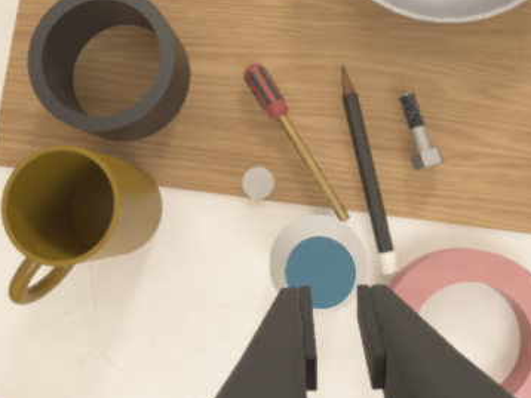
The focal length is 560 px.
### how far forward must the claw go to be level with the mug
Measure in centimeters. A rough figure will do. Say it as you would aloud.
Twenty-four centimetres

### Before grasping the screwdriver, should you move the gripper right?
No

### Which way to the roll of tape near (68,43) from the tool tip, left or right?
Left

### Would the tool's pointing direction hit within 5 centimetres of the pencil near (368,177)?
No

### Say how the jaws should travel, in their own frame, to arrive at the roll of tape near (525,303). Measure in centimeters. A rough figure will do. Say it as you would aloud.
Right by fourteen centimetres, down by fourteen centimetres, forward by nineteen centimetres

### What's the lateral misalignment of the mug relative to the jaws, in centimeters? A rough figure will do. Say it as you would aloud.
Left by fifteen centimetres

